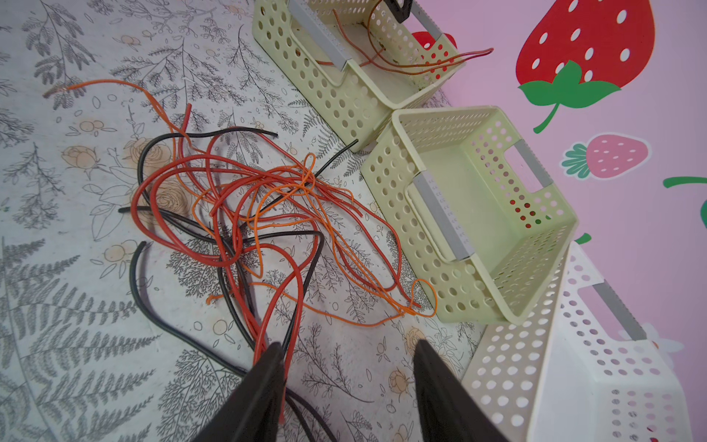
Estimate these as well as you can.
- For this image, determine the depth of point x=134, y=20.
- It's roughly 24.2 cm from the lens.
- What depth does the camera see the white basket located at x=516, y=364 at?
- 21.7 cm, roughly.
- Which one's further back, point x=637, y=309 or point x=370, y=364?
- I think point x=637, y=309.
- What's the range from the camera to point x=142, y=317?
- It's about 15.7 cm away.
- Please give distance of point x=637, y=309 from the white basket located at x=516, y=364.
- Roughly 36.2 cm in a straight line.
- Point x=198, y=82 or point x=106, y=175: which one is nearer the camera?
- It looks like point x=106, y=175 is nearer.
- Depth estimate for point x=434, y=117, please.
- Roughly 29.5 cm.
